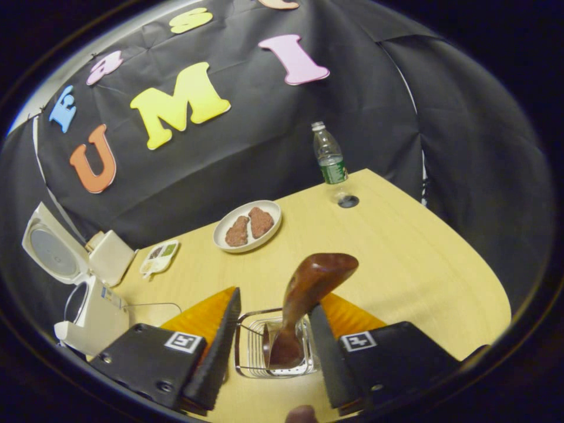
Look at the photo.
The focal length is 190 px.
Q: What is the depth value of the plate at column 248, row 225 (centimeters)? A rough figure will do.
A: roughly 52 cm
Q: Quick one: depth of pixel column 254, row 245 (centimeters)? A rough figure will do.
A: roughly 41 cm
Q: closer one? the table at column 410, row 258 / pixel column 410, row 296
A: pixel column 410, row 296
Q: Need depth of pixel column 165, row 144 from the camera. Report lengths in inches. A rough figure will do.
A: roughly 22 in
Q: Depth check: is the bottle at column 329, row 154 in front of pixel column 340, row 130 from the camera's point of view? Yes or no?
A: yes
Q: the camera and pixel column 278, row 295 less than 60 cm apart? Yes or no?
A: yes
